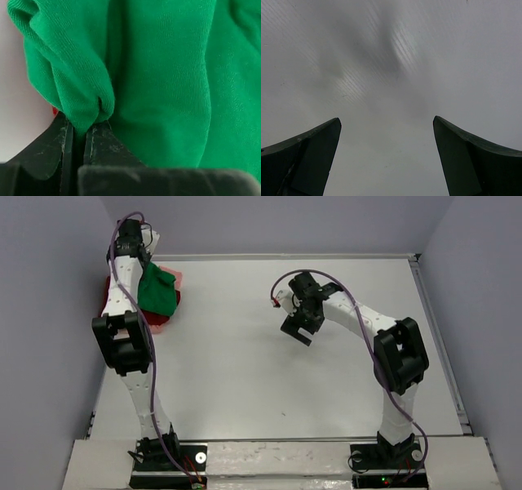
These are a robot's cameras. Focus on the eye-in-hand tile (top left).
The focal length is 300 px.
the green t-shirt at [193, 41] distance from lens	13 centimeters
depth of point [28, 6]	10 centimeters
point [238, 153]/point [80, 21] farther from lens	point [238, 153]
depth separation point [32, 151] to point [87, 48]	2 centimeters
camera depth of point [88, 157]	8 centimeters
distance from camera to point [98, 33]	11 centimeters
direct distance the green t-shirt at [193, 41]–point [98, 33]	4 centimeters
